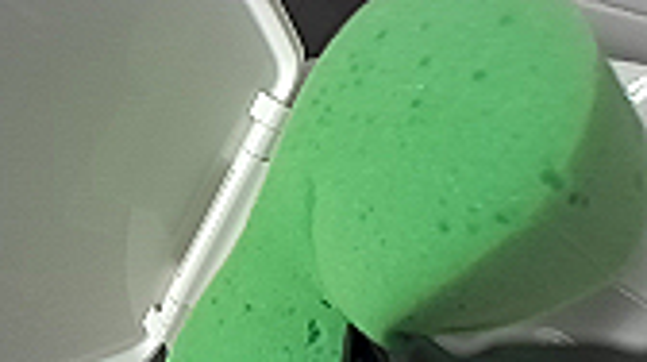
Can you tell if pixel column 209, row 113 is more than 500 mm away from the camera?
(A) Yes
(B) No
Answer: B
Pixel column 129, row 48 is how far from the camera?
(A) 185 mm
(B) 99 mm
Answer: A
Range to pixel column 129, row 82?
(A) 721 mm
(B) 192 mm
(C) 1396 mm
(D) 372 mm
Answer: B
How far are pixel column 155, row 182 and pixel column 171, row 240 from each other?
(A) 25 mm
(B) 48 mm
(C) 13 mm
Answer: B
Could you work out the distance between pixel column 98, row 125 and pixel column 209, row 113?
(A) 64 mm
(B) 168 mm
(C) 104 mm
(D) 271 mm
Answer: A
